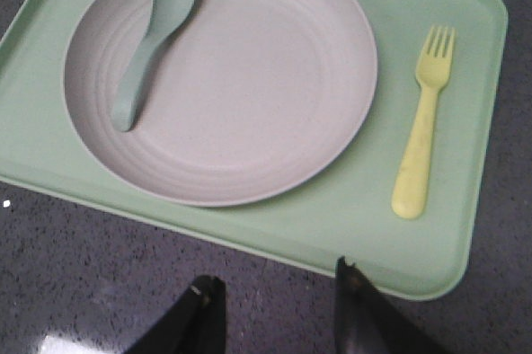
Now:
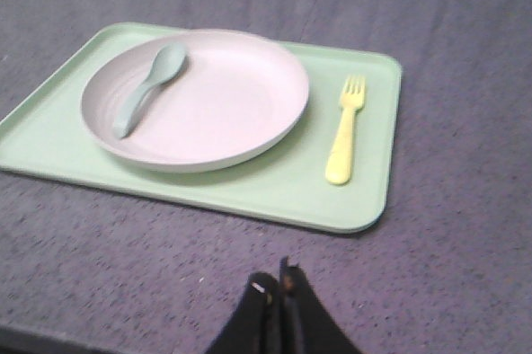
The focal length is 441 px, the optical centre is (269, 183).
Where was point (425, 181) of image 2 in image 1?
[519, 214]
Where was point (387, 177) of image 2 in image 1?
[473, 213]
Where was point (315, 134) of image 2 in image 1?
[380, 126]
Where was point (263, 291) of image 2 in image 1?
on the gripper
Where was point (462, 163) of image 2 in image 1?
out of view
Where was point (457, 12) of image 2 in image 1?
out of view
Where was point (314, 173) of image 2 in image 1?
[377, 195]
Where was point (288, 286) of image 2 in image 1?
on the gripper
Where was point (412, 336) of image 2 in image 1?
out of view
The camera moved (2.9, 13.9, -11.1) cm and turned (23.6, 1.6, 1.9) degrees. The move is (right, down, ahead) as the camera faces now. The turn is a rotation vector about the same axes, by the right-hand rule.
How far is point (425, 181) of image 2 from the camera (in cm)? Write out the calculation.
Match in image 1: (519, 214)
Lens distortion: small
Corrected for the turn = (519, 214) rotated by (-23.6, -1.6, -1.9) degrees = (536, 402)
Parallax in y = 402 - 181 = 221 px
Pixels from centre = 402 - 183 = 219 px
Depth = (focal length × move down - pixels from centre × move ahead) / parallax = (441 × 13.9 - 219 × (-11.1)) / 221 = (6129.9 - (-2430.9)) / 221 = 8560.8 / 221 = 38.7 cm
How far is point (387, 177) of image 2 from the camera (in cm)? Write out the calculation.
Match in image 1: (473, 213)
Lens distortion: small
Corrected for the turn = (473, 213) rotated by (-23.6, -1.6, -1.9) degrees = (486, 403)
Parallax in y = 403 - 177 = 226 px
Pixels from centre = 403 - 183 = 220 px
Depth = (focal length × move down - pixels from centre × move ahead) / parallax = (441 × 13.9 - 220 × (-11.1)) / 226 = (6129.9 - (-2442)) / 226 = 8571.9 / 226 = 37.9 cm
